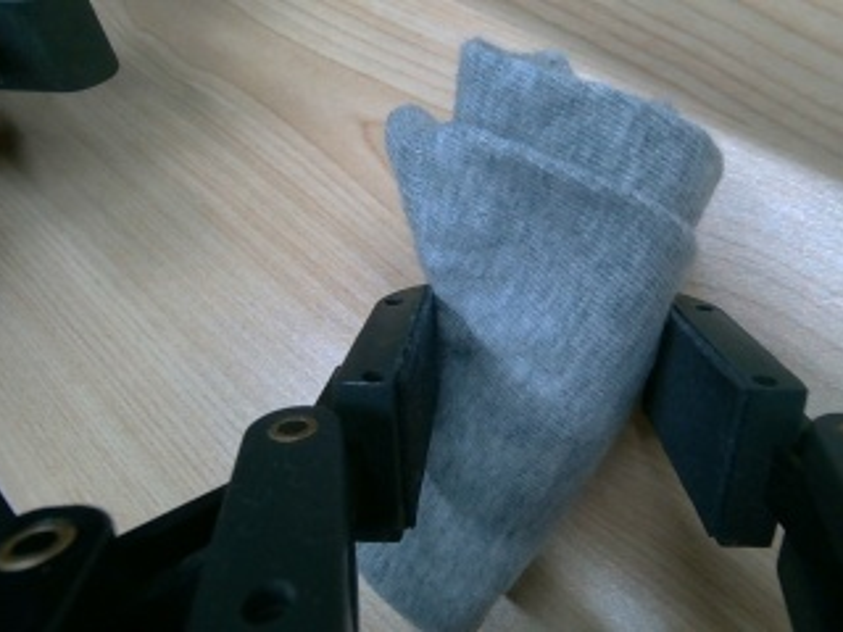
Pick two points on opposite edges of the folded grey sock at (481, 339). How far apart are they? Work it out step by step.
Physical span ~ 8.2 cm
Edge pixels: (382, 594), (582, 81)
Span in the image = sqrt((582 - 382)**2 + (594 - 81)**2) = 551 px
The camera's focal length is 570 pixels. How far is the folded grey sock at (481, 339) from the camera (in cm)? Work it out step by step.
Distance = focal length * physical span / span in the image = 570 * 8.2 / 551 = 8.5 cm
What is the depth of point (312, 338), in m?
0.138
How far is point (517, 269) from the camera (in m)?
0.085
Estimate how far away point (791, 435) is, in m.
0.069
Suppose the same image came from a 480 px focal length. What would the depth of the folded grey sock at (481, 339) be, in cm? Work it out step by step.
Distance = focal length * physical span / span in the image = 480 * 8.2 / 551 = 7.1 cm
